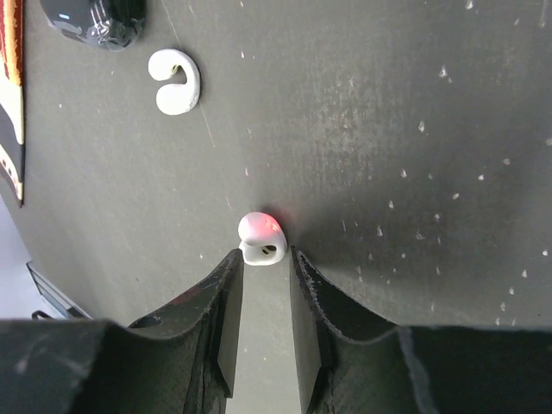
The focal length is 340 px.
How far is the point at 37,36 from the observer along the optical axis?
0.236 metres

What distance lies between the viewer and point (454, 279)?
0.108 m

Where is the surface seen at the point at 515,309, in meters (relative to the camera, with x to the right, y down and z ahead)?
(0.071, 0.030, 0.100)

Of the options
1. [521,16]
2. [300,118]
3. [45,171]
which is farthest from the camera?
[45,171]

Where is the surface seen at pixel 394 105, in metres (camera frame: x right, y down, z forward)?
(0.035, -0.031, 0.100)

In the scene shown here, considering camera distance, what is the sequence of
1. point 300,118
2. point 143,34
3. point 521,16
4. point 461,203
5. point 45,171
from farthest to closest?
point 45,171
point 143,34
point 300,118
point 461,203
point 521,16

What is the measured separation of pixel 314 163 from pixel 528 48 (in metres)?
0.069

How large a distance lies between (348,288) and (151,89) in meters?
0.138

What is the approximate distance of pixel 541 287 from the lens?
0.093m

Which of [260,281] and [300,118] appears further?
[260,281]

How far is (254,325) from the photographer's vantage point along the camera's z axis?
0.653 ft

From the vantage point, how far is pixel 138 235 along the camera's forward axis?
0.258 meters

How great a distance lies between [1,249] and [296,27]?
0.742 metres

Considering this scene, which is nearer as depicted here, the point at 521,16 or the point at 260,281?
the point at 521,16

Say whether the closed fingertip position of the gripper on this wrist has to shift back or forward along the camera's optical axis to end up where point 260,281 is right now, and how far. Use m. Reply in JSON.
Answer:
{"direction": "forward", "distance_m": 0.029}

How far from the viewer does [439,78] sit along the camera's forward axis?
90 mm

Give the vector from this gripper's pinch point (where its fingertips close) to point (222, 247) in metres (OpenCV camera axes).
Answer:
(-0.026, 0.001, 0.039)

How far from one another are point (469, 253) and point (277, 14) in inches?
3.89

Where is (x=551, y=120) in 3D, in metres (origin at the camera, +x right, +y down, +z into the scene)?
(0.065, -0.021, 0.078)

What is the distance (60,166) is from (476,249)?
13.34 inches

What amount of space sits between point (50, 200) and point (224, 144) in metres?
0.323

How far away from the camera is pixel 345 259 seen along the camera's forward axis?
0.135 m

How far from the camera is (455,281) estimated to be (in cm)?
10.9

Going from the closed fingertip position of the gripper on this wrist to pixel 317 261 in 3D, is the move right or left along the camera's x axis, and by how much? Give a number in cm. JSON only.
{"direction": "right", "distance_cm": 2.2}

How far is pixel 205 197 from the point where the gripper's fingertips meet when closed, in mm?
53

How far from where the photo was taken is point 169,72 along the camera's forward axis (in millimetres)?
147

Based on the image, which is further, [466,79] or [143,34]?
[143,34]
